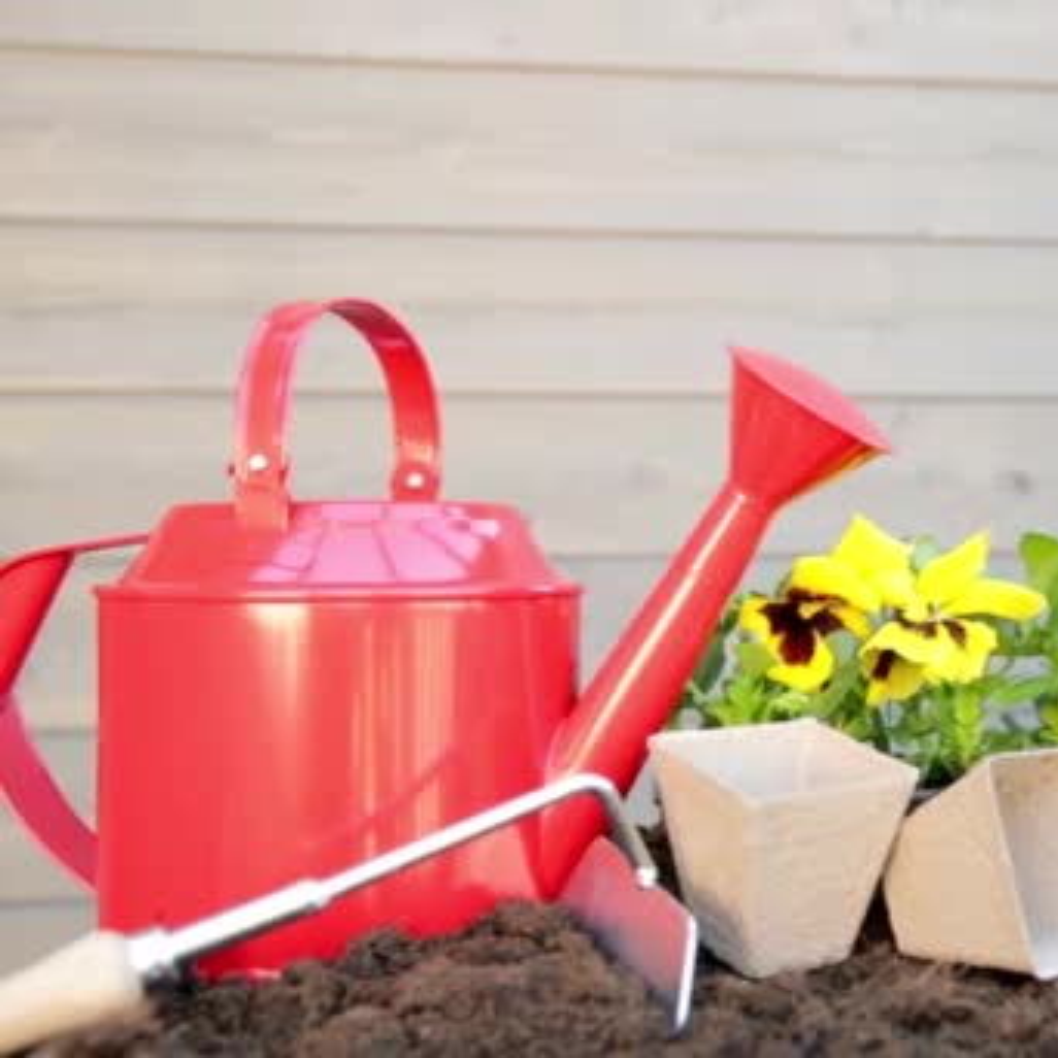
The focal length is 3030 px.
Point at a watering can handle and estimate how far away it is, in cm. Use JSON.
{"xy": [273, 406], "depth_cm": 118.8}
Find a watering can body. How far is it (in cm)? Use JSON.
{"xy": [326, 713], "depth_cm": 118.4}
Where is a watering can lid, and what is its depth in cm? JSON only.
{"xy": [341, 552], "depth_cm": 119.9}
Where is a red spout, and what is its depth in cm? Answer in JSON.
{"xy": [703, 580], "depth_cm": 126.1}
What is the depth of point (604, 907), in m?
1.194
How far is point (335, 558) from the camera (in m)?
1.196
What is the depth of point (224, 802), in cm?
118.5
